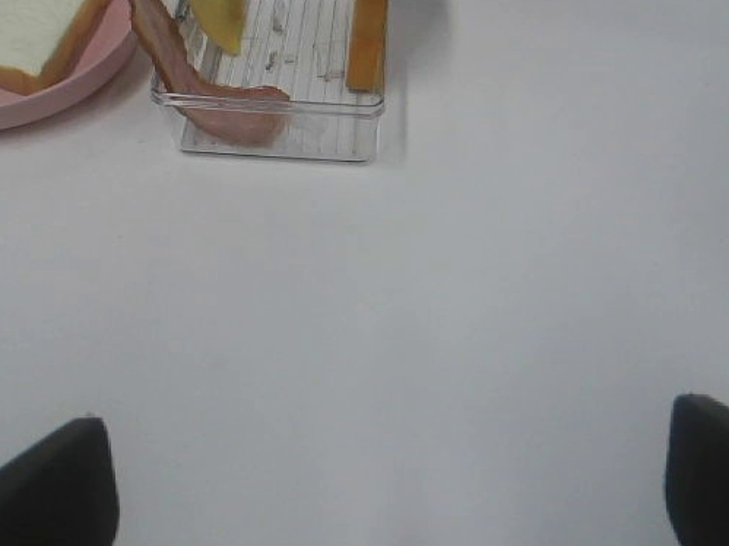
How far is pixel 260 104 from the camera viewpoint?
0.42 metres

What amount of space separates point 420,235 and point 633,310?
125 mm

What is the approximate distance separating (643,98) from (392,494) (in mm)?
328

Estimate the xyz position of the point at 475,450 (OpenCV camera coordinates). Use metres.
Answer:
(0.053, 0.085, 0.349)

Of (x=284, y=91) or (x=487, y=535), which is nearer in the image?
(x=487, y=535)

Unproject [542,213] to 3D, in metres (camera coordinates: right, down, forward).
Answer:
(0.107, -0.036, 0.436)

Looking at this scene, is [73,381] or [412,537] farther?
[73,381]

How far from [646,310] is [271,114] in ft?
0.78

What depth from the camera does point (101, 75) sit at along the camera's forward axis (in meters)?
0.46

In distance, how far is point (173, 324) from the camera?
15.03 inches

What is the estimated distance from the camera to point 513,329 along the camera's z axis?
1.274 ft

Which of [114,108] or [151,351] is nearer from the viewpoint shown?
[151,351]

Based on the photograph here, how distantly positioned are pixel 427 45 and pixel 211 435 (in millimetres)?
318

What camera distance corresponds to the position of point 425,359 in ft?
1.23

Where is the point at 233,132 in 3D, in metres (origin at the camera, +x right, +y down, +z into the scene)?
(-0.079, -0.085, 0.442)

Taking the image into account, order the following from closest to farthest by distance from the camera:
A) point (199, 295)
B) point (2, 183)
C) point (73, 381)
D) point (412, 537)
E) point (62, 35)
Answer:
point (412, 537)
point (73, 381)
point (199, 295)
point (2, 183)
point (62, 35)

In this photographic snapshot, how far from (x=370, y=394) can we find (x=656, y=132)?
271mm

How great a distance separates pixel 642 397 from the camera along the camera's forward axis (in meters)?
0.37

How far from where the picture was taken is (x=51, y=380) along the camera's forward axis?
14.24 inches

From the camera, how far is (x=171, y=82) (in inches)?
16.53

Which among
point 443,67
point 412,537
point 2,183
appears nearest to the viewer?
point 412,537

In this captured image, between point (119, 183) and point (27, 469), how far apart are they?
36.1 centimetres

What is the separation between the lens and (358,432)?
1.154ft
